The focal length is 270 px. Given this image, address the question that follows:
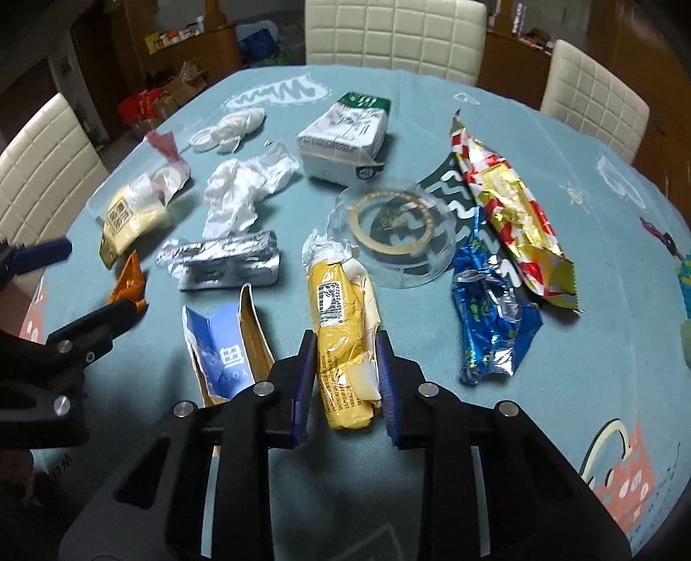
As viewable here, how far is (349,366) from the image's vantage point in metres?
0.10

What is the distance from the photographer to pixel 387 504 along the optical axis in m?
0.09

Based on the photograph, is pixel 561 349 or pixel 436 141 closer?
pixel 561 349

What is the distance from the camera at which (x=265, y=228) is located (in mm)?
179

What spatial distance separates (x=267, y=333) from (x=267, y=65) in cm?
265.9

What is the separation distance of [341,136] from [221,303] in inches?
5.56

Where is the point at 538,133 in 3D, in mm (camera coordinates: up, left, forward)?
(222, -299, 283)

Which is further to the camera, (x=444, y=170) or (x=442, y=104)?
(x=442, y=104)

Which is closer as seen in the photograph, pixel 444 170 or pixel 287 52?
pixel 444 170

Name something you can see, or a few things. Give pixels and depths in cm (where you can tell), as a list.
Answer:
- yellow wrapper [340,328]: 11.1 cm
- red-gold wrapper [514,215]: 17.2 cm
- green-white carton [345,133]: 18.1 cm
- blue foil wrapper [487,319]: 12.2 cm
- silver blister pack [228,267]: 14.2 cm
- clear round lid [397,233]

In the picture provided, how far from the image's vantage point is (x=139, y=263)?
0.17 meters

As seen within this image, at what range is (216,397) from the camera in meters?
0.10

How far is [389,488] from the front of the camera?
0.10 m

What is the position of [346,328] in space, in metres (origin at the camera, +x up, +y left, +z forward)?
(-0.022, -0.001, 0.111)

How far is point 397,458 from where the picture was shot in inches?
4.20

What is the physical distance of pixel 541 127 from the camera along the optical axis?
29.8cm

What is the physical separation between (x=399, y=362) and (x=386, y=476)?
6.6 cm

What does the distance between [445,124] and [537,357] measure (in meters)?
0.27
